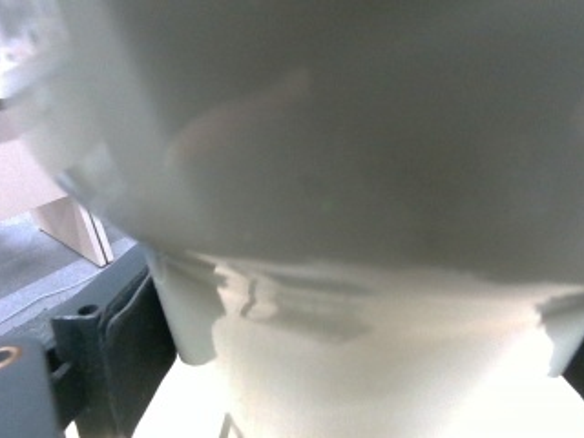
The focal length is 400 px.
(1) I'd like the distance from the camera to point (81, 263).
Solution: Approximately 5.5 ft.
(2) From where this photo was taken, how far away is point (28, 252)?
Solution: Approximately 5.9 ft.
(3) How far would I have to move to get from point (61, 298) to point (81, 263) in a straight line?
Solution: Approximately 0.7 ft.
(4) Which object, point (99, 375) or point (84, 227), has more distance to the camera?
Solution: Point (84, 227).
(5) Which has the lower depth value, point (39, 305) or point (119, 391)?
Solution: Point (119, 391).
